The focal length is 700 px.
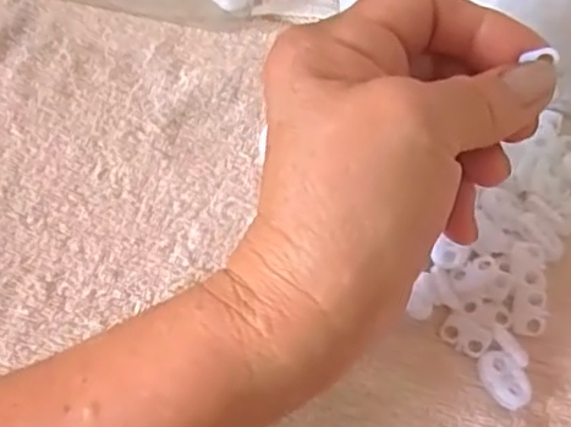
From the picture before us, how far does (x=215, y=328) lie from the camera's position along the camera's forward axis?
0.638ft

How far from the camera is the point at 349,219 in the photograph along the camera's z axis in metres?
0.189

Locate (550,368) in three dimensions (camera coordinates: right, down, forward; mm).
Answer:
(101, 59, 275)

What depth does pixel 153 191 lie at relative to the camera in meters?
0.307

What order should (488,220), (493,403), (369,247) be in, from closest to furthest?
(369,247) → (493,403) → (488,220)

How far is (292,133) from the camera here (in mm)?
199

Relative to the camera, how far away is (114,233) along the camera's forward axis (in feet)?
0.971

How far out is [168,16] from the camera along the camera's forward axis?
357 mm

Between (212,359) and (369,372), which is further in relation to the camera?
(369,372)

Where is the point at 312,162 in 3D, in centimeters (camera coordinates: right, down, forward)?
(0.7, -1.4, 19.4)

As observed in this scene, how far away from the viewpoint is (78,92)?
33.2 cm

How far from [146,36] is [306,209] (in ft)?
0.644

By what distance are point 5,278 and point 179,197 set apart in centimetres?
8.1

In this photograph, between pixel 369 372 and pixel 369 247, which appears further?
pixel 369 372

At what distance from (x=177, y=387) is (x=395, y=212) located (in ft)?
0.250

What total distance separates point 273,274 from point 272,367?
1.02 inches

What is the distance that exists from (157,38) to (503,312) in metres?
0.207

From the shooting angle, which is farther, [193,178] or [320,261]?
[193,178]

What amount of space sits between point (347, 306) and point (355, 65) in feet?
0.221

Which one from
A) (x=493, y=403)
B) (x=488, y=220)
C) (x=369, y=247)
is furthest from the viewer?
(x=488, y=220)

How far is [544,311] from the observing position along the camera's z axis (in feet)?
0.922

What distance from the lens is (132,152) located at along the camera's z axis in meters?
0.317

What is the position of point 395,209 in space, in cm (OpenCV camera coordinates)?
(2.9, -0.1, 18.8)
